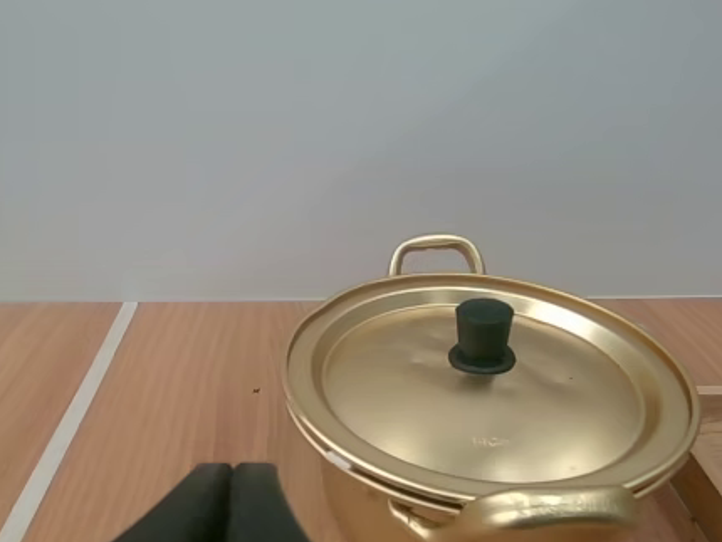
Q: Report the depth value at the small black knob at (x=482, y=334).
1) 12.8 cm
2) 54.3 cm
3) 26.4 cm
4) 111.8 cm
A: 3
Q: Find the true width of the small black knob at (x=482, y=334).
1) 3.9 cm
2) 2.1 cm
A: 2
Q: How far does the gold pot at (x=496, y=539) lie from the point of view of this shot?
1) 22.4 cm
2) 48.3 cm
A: 1
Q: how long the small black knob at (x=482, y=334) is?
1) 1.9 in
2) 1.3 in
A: 2
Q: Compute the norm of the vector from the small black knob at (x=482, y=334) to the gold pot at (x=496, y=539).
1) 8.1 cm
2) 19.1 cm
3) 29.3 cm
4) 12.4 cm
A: 1
